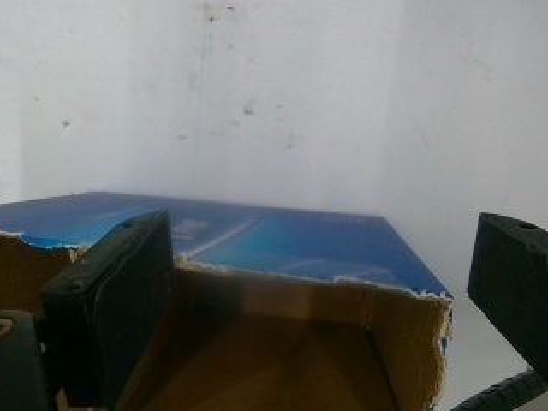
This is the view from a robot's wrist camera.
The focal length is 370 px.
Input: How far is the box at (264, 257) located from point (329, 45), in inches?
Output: 8
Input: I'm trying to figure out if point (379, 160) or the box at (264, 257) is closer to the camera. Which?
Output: box at (264, 257)
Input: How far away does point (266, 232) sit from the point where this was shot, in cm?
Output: 21
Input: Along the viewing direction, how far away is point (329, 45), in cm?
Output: 28
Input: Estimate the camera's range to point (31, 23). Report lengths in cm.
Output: 31
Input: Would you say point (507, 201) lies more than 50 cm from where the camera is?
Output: no
